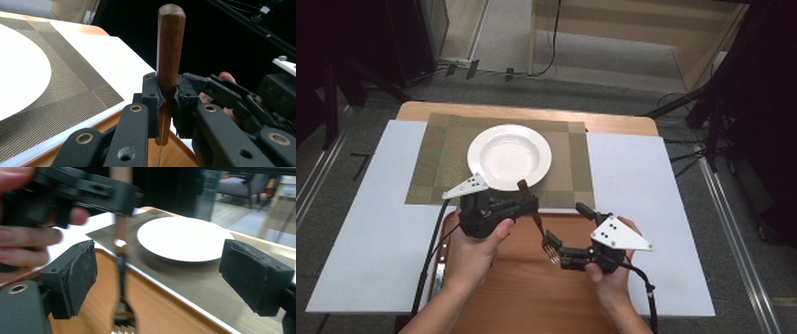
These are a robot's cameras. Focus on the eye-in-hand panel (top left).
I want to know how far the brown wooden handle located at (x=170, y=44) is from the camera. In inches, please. It's about 3.2in away.
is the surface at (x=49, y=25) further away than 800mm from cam No.
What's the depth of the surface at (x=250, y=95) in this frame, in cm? Close to 19.4cm.
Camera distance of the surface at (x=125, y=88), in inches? It's about 14.5in away.
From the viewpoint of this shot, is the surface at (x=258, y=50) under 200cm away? Yes.
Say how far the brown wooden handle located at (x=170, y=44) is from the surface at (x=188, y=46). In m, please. Estimated: 1.120m.
